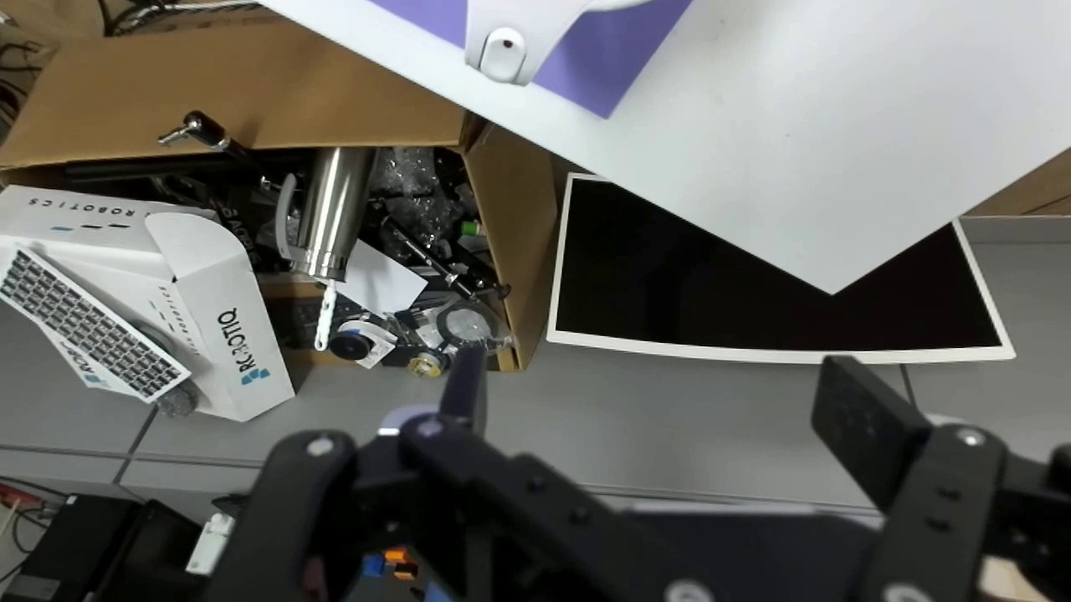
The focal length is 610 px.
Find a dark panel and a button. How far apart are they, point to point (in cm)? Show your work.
Dark panel: pixel (720, 292), depth ≈ 110.4 cm
Button: pixel (504, 54), depth ≈ 25.4 cm
Difference across the image ≈ 35.2 cm
Depth difference = 110.4 - 25.4 = 85.0 cm
Straight-line distance = √(difference across the image² + depth difference²) = √(35.2² + 85.0²) = 92.0 cm
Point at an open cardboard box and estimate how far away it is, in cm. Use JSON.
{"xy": [520, 243], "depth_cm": 106.2}
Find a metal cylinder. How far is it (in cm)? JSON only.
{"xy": [338, 210], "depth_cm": 89.9}
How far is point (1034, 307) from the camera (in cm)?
118.7
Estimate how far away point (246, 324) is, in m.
1.04
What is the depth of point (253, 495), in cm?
9.4
